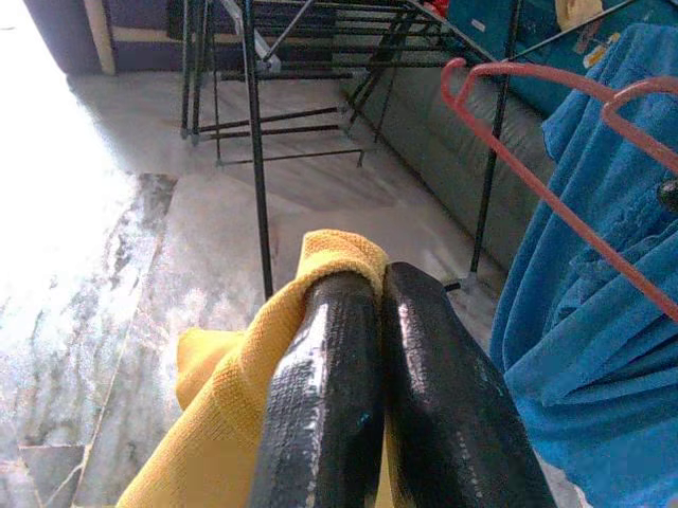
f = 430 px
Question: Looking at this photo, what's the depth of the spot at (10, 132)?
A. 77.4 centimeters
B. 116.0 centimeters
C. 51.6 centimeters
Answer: B

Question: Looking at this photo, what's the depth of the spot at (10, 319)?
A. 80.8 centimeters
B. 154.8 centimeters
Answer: A

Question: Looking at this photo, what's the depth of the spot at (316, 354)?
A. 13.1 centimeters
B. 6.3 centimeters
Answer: B

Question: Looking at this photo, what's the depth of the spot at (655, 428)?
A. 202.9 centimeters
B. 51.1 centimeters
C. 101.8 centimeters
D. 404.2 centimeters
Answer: B

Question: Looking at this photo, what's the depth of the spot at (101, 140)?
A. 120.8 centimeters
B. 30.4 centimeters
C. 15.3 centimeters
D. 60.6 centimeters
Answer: A

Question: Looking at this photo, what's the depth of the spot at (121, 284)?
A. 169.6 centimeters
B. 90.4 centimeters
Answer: B

